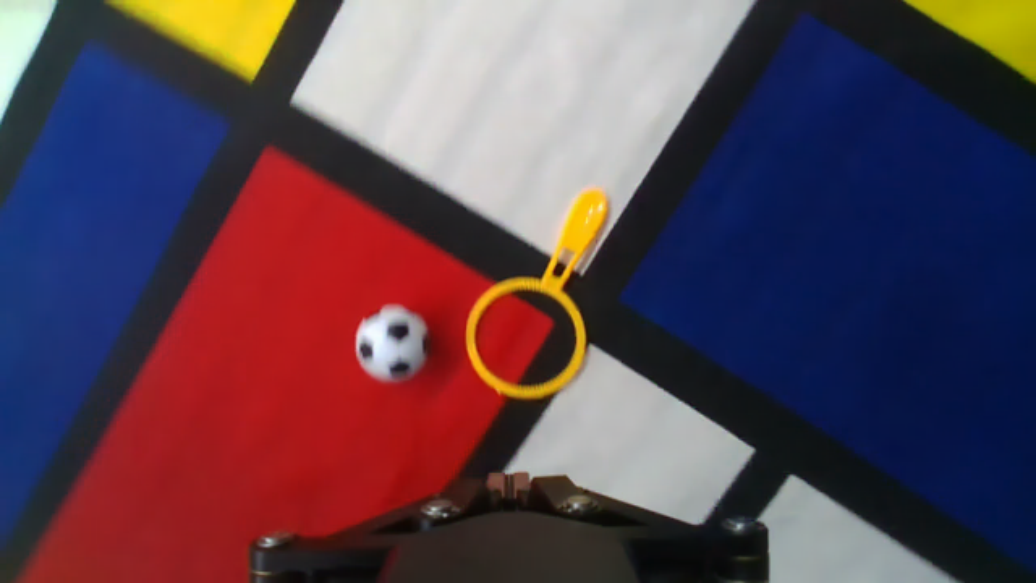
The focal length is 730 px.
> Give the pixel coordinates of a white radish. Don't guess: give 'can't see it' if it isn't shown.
can't see it
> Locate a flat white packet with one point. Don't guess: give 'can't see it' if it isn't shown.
can't see it
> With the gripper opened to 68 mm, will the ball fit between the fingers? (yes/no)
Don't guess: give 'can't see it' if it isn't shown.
Yes.
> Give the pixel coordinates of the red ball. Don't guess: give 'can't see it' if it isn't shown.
can't see it
